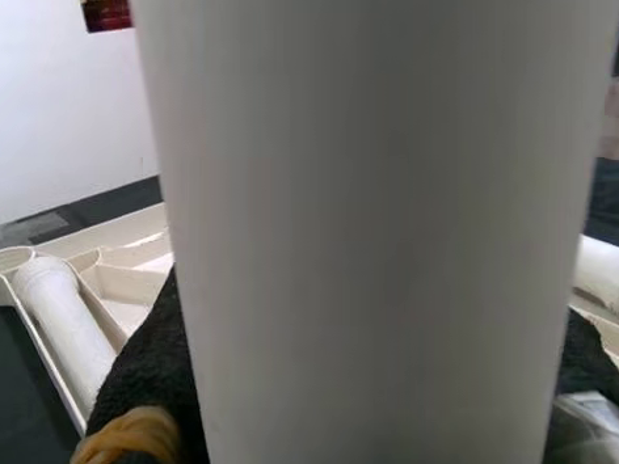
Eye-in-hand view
real distance the surface at (93, 302) to the surface at (617, 269) - 40.2 cm
the surface at (112, 379) depth (from camera) - 6.3 cm
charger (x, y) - charger not visible
leg position in the image - (383, 206)
